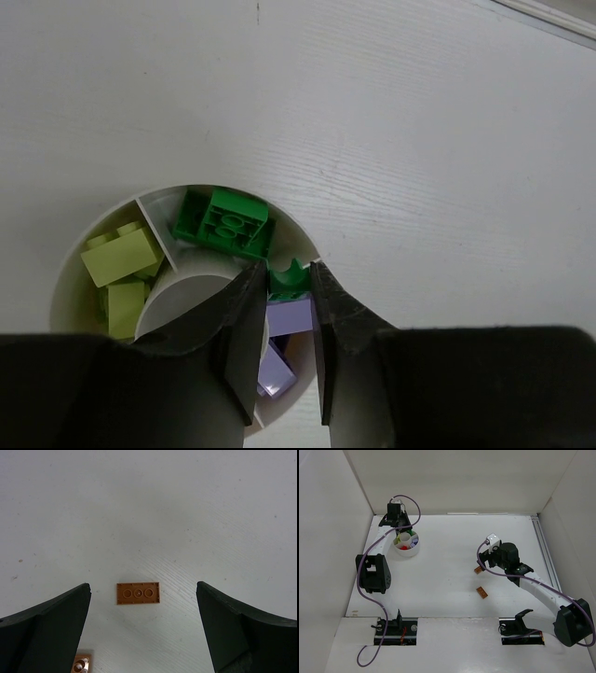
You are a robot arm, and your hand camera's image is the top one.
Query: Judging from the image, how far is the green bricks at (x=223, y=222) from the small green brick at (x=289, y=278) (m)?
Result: 0.079 m
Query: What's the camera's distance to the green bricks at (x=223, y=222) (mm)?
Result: 206 mm
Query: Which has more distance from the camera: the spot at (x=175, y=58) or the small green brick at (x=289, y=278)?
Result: The spot at (x=175, y=58)
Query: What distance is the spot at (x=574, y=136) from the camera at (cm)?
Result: 37.2 cm
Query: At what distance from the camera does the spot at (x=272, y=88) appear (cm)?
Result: 28.6 cm
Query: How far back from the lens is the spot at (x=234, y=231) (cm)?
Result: 21.3 cm
